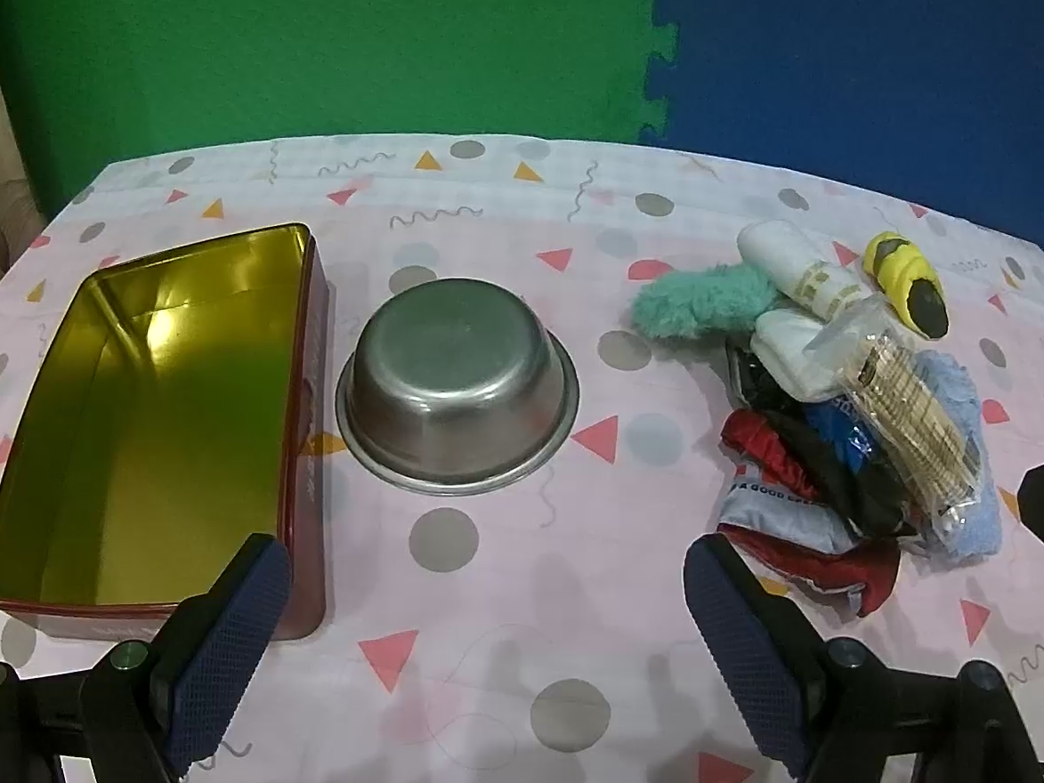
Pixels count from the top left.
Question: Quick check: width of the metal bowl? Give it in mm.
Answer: 112 millimetres

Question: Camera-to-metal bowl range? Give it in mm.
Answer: 243 millimetres

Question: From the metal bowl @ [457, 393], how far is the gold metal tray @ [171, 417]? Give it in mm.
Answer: 178 millimetres

